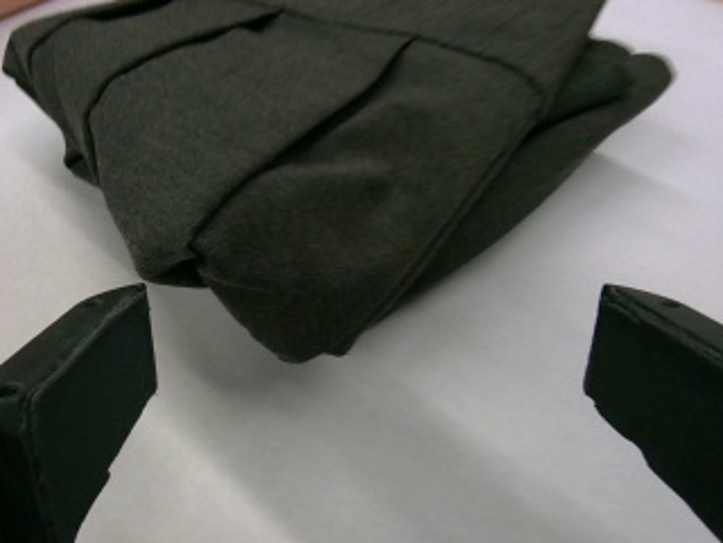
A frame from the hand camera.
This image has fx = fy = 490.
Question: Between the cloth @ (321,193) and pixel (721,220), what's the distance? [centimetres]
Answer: 16.2 cm

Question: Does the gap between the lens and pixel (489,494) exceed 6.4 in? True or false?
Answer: False

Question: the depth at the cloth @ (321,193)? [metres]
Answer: 0.113 m

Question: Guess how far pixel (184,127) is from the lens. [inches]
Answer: 4.6 in

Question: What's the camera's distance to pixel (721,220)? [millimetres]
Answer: 191 mm

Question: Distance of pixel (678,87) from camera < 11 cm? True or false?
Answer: False

